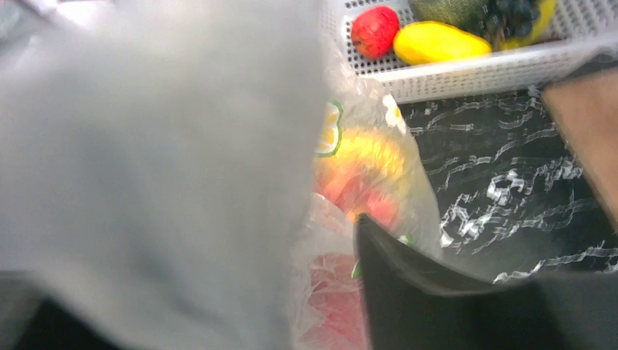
**In the frame, are the gripper jaws left or right of the yellow fruit at (430, 41)?
A) left
B) right**
A

**On which side of the gripper does the red fruit at (376, 23) appear in the picture, right or left?
A) right
B) left**
A

**Would 70 cm of travel straight ahead put the fingertips further forward than the yellow fruit at (430, 41)?
A) No
B) Yes**
B

**would the gripper's fingertips end up beyond the red fruit at (376, 23) after going 80 cm forward?
A) No
B) Yes**
B

